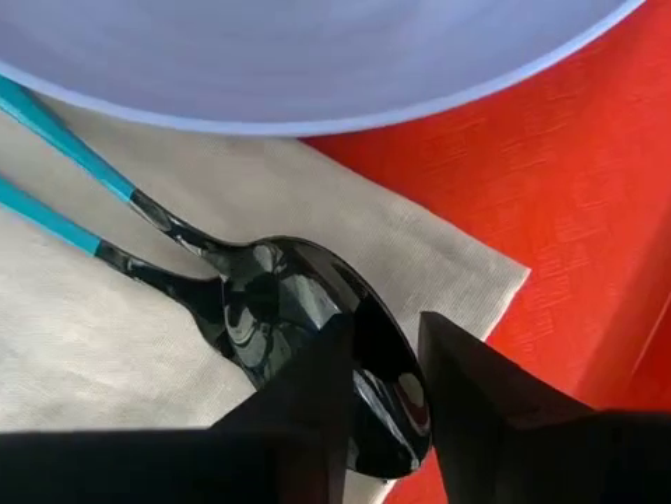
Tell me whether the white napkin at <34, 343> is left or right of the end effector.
Left
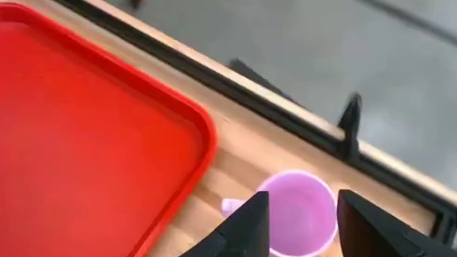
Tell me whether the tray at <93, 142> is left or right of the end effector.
Left
